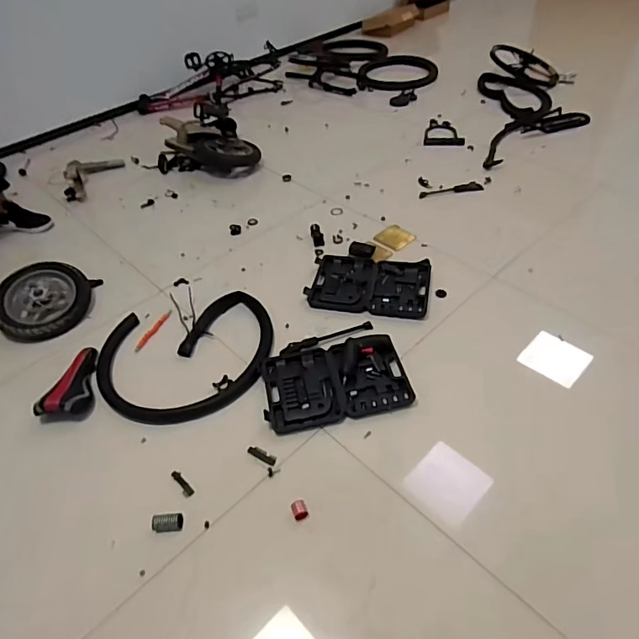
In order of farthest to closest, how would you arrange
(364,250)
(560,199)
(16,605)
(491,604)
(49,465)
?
(560,199), (364,250), (49,465), (16,605), (491,604)

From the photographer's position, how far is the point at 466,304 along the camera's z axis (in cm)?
146.5

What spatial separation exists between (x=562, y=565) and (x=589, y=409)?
348 mm

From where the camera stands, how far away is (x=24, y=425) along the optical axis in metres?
1.248

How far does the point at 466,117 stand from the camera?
2292 millimetres

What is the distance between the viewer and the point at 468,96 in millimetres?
2468

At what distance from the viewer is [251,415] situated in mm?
1232

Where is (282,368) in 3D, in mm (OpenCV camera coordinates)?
(-104, 137, 1327)

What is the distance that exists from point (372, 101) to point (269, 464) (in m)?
2.099

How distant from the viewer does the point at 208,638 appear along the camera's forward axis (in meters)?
0.902

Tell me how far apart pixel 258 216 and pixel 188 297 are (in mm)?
509

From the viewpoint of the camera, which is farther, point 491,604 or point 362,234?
point 362,234

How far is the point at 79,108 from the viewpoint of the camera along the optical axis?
8.059 feet

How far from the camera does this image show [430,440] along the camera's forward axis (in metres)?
1.152

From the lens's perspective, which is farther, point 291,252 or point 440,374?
point 291,252

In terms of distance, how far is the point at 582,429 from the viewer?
109.9cm

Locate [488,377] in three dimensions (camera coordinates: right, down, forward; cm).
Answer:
(44.5, 15.3, 125.0)

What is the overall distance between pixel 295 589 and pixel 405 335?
2.363 feet

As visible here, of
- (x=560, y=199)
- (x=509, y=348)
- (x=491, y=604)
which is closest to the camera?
(x=491, y=604)

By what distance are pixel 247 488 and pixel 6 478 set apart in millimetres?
592

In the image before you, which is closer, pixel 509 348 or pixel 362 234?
pixel 509 348

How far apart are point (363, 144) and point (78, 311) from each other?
1433 mm

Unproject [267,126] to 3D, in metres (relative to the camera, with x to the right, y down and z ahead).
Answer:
(-0.263, -0.982, 2.424)
